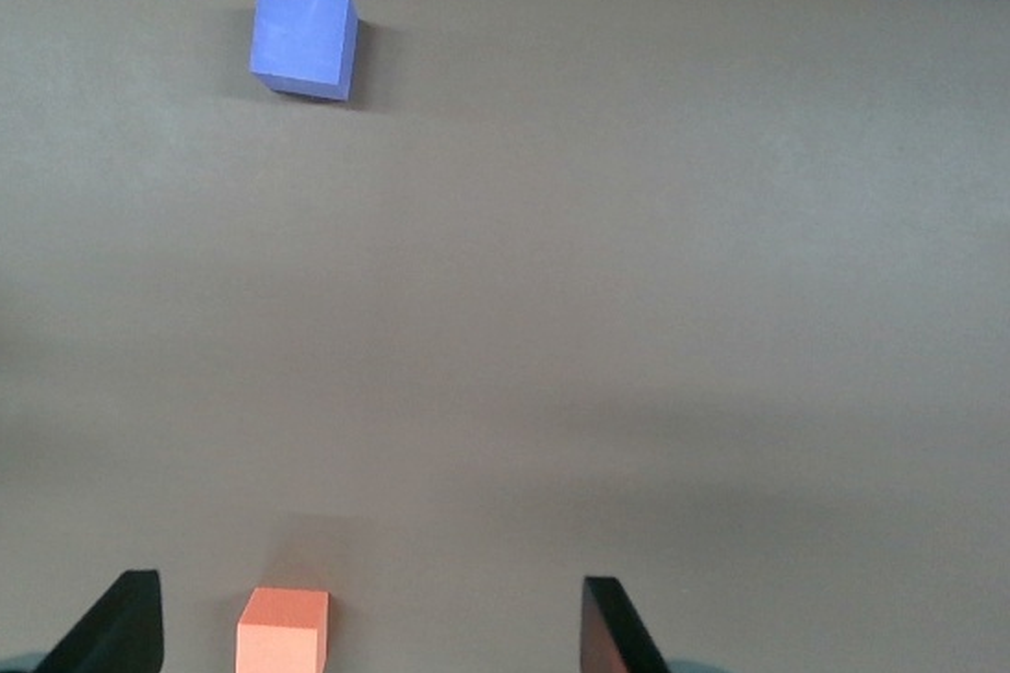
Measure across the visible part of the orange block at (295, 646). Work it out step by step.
Physical size ≈ 6.8 cm
Edge pixels: (237, 643), (327, 649)
Apparent size = √((327 − 237)² + (649 − 643)²) = 90 px
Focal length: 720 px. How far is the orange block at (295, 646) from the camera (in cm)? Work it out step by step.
Depth = focal length × physical size ÷ apparent size = 720 × 6.8 ÷ 90 = 54.4 cm
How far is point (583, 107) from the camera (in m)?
0.525
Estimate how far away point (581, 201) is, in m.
0.534
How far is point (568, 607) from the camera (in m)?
0.581
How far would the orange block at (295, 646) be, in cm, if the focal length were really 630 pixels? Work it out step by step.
Depth = focal length × physical size ÷ apparent size = 630 × 6.8 ÷ 90 = 47.6 cm
